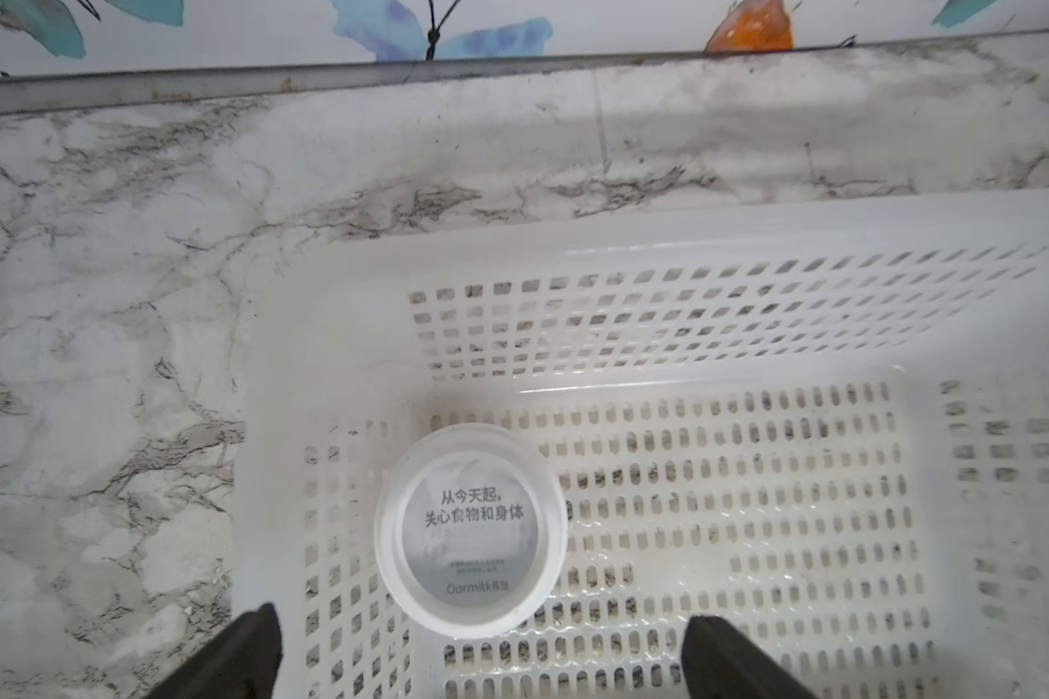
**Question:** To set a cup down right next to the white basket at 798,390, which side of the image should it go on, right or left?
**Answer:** Right.

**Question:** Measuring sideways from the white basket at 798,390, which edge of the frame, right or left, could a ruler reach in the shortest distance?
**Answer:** Right.

